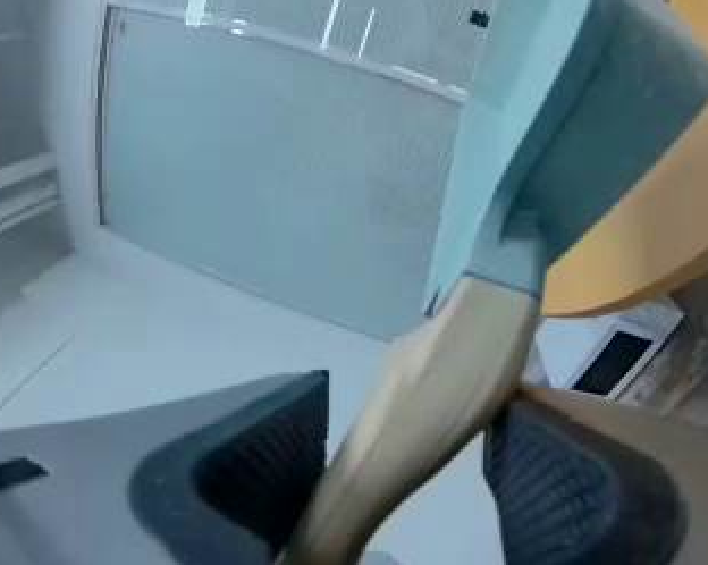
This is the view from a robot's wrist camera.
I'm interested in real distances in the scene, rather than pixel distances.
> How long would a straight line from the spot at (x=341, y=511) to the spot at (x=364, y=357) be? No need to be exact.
approx. 1.42 m
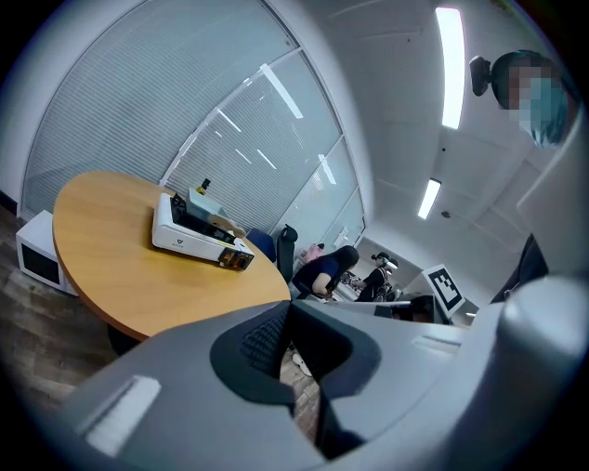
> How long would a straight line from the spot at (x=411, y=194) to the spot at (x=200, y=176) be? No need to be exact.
approx. 3.33 m
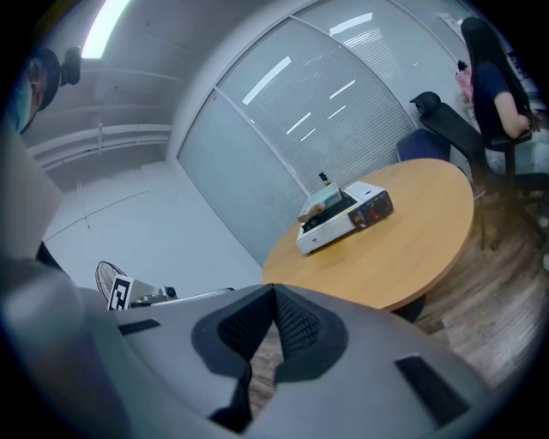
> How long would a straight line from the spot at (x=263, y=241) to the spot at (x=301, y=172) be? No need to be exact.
approx. 0.86 m
